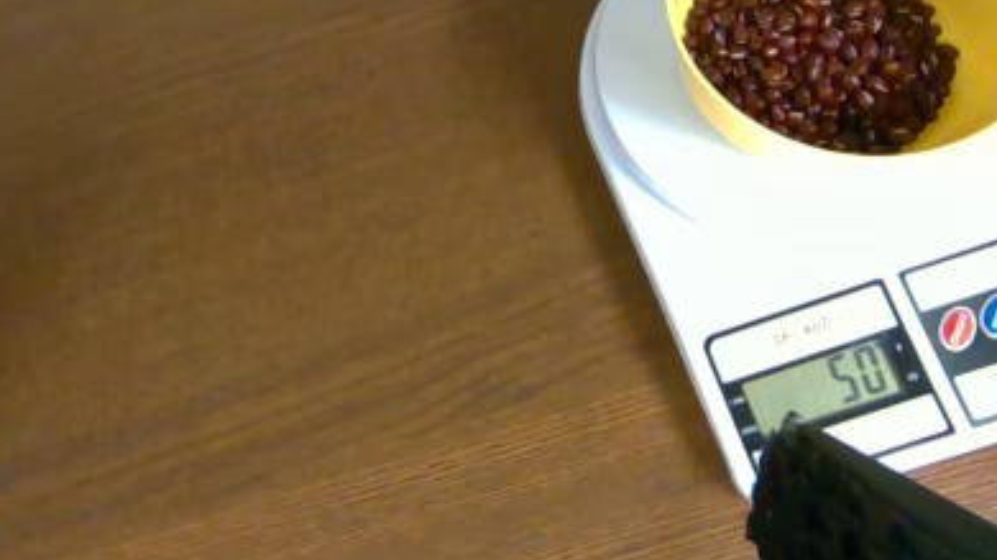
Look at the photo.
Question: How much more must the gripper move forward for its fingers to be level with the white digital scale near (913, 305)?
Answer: 17.1 cm

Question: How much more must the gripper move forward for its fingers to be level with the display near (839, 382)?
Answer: 15.7 cm

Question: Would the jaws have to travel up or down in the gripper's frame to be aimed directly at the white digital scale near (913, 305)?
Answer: down

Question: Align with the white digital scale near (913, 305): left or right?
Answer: right

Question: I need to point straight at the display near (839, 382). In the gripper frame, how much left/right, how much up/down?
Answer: 16.1 cm right, then 12.3 cm down

